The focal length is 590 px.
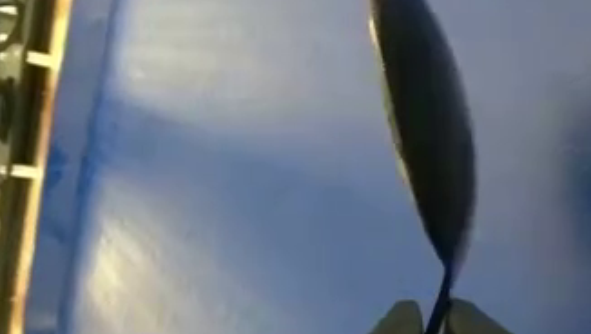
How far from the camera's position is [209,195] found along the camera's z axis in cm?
25.6

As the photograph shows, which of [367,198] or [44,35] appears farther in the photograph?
[44,35]

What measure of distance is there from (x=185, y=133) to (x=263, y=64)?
2.86 inches

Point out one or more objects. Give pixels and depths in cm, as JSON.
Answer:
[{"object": "spoon", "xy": [419, 169], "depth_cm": 8.6}]

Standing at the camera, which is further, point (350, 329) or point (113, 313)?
point (113, 313)

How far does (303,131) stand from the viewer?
20.0 cm

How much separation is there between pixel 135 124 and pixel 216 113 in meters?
0.108

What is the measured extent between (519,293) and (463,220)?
0.133ft

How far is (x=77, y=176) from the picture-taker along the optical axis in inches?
16.89

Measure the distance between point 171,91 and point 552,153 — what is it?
0.744 feet

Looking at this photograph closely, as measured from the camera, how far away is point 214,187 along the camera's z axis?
0.253m

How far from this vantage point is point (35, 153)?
59.7 cm

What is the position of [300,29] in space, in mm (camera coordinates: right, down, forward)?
(2, -46, 211)

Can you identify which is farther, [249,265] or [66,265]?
[66,265]

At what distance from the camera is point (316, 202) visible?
0.188 meters

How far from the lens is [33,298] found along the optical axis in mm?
428

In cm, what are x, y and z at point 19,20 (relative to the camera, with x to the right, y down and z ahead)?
(-26.1, -13.7, 61.9)

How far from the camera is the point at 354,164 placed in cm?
17.4
